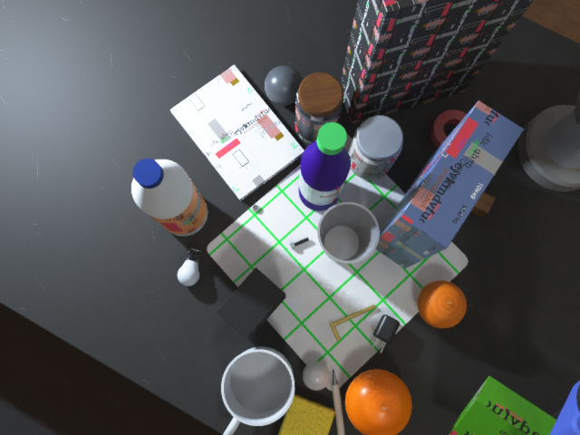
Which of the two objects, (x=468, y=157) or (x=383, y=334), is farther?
(x=383, y=334)

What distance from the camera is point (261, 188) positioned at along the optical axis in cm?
78.4

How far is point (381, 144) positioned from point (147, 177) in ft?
0.99

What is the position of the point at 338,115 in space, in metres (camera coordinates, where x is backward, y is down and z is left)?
(-0.713, -0.135, -0.064)

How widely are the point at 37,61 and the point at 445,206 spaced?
2.121 feet

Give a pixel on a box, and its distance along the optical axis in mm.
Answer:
(448,187), 571 mm

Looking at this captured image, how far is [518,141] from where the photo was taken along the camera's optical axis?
0.80 meters

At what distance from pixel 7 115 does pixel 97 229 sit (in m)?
0.23

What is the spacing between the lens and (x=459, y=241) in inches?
30.32

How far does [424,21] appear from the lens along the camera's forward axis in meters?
0.56

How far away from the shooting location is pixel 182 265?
761 millimetres

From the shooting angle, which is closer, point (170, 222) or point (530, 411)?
point (530, 411)

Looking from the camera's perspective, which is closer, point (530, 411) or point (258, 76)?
point (530, 411)

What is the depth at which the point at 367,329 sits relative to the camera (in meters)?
0.74

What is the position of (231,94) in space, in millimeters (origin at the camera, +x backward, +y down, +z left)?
(-800, -182, 87)

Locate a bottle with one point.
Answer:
(324,169)

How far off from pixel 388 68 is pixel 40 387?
36.69 inches

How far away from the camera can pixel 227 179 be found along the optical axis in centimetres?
77.4

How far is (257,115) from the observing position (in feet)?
2.60
